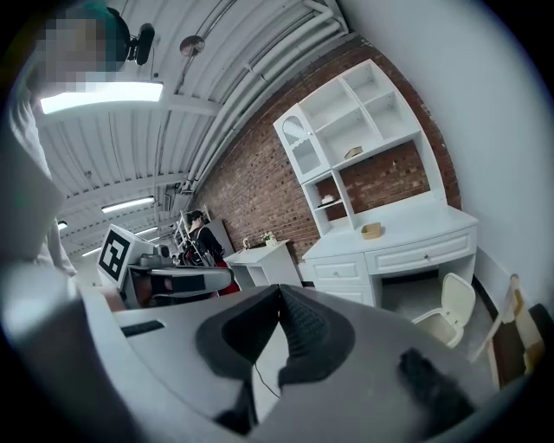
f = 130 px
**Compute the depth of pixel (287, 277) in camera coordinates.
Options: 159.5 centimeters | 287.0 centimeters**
159.5 centimeters

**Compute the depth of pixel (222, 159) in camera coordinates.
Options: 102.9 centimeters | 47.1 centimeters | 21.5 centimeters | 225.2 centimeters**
225.2 centimeters

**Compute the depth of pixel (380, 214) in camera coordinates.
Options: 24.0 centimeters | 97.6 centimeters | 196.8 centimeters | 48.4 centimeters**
97.6 centimeters

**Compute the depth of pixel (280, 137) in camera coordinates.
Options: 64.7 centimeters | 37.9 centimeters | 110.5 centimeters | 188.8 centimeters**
110.5 centimeters

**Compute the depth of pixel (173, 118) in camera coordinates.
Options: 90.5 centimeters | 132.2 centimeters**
132.2 centimeters

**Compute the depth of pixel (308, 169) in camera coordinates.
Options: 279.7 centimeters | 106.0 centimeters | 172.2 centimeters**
106.0 centimeters

